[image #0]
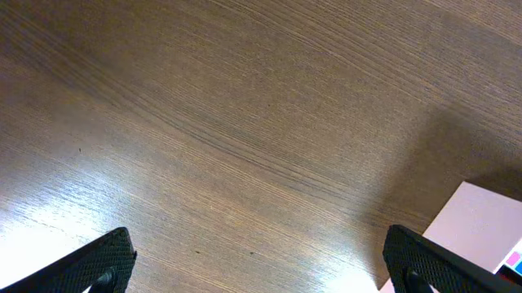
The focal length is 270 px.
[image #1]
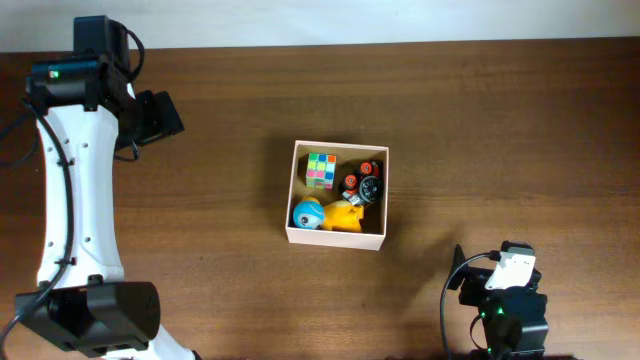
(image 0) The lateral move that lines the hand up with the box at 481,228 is 233 mm to the right.
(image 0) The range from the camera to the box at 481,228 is 277 mm.
